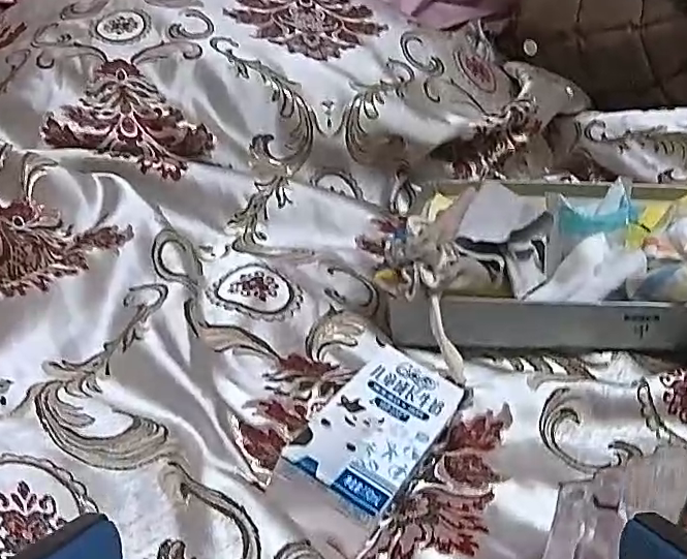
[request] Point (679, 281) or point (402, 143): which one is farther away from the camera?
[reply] point (402, 143)
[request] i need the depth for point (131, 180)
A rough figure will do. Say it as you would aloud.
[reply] sixty-five centimetres
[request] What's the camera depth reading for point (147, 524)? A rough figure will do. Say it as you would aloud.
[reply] thirty centimetres
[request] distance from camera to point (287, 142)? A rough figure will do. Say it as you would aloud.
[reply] seventy-three centimetres
